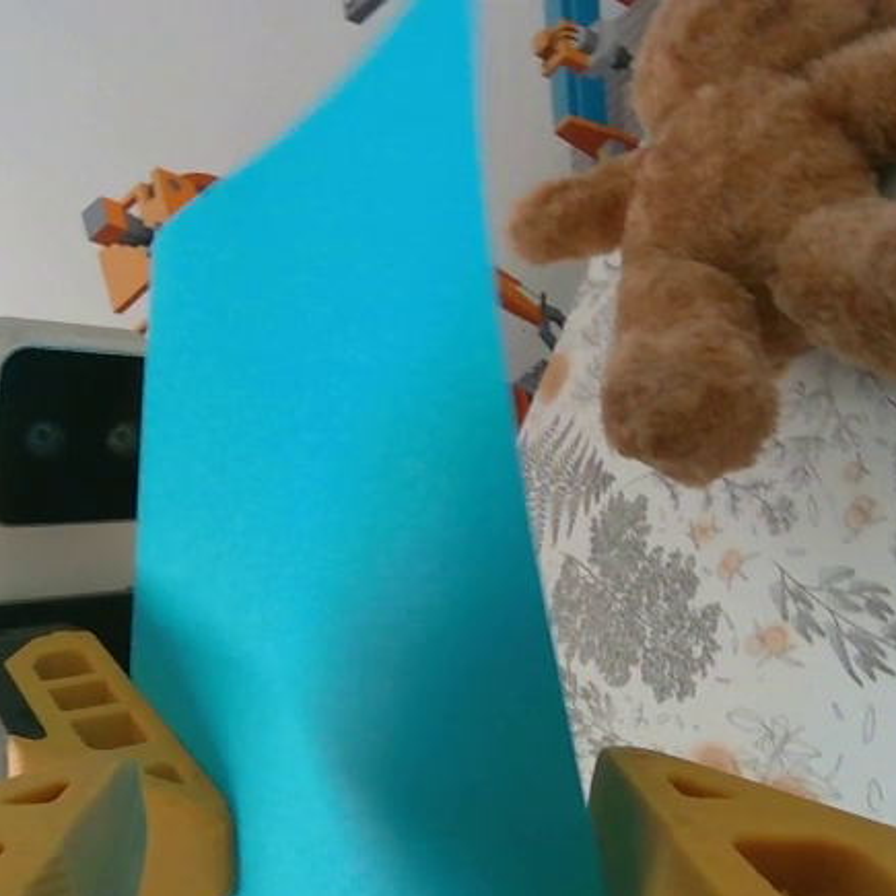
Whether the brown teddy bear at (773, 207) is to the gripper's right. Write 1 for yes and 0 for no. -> 1
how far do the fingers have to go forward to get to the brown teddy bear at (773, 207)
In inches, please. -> 10.8 inches
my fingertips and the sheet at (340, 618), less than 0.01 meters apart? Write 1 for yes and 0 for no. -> 0
